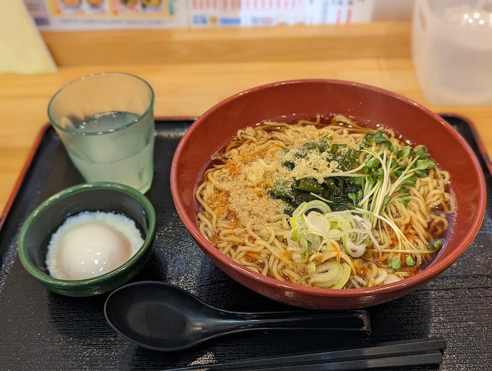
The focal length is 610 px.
Q: Tell me the width of the glass of water located at (x=107, y=127) in the real world.
A: Roughly 73 millimeters.
Q: How wide is the green ceramic bowl located at (x=74, y=206), for grasping purposes?
A: Maybe 94 millimeters.
Q: real length of the ramen noodles?
A: Approximately 166 millimeters.
Q: The black spoon — real length?
A: About 158 millimeters.
Q: depth from camera for the green ceramic bowl located at (x=74, y=206)
A: 423 millimeters from the camera.
Q: Give me the depth of the glass of water located at (x=107, y=127).
A: That's 471 millimeters.
Q: Estimate the camera's range to the black chopsticks.
A: Maybe 341 millimeters.
